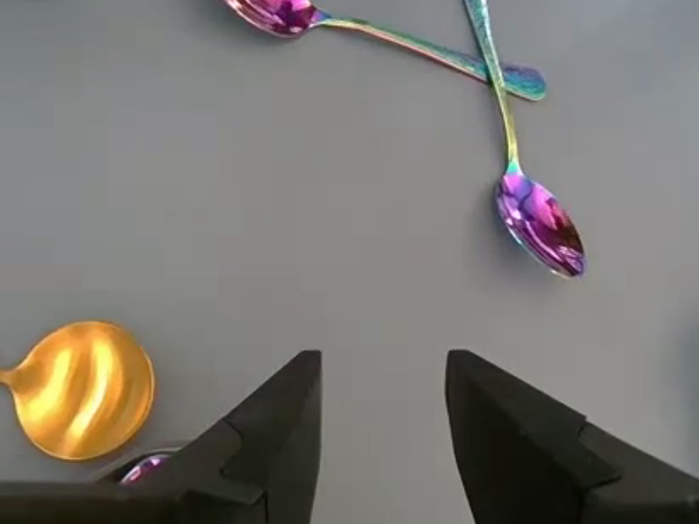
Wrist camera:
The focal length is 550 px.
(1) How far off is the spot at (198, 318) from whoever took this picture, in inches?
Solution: Depth: 9 inches.
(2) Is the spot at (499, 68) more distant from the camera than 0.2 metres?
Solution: yes
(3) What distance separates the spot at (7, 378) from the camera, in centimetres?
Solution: About 19 centimetres from the camera.
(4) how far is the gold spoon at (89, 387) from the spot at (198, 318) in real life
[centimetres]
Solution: Around 5 centimetres, point to point.
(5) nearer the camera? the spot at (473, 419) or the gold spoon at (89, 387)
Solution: I'd say the spot at (473, 419).
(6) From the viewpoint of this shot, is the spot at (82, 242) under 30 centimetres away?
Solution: yes
